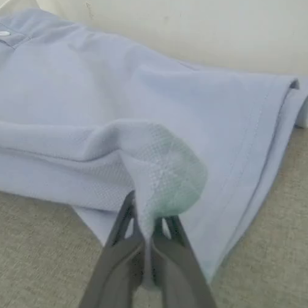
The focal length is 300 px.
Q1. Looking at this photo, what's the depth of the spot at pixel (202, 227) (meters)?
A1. 0.154 m

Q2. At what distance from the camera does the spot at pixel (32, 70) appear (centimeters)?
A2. 26.8 cm

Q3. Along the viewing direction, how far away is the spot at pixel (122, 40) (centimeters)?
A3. 28.6 cm

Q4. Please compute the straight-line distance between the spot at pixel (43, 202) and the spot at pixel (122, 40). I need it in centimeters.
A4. 17.9 cm

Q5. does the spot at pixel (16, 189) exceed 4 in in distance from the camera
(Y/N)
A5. Y

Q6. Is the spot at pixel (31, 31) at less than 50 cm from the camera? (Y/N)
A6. Y

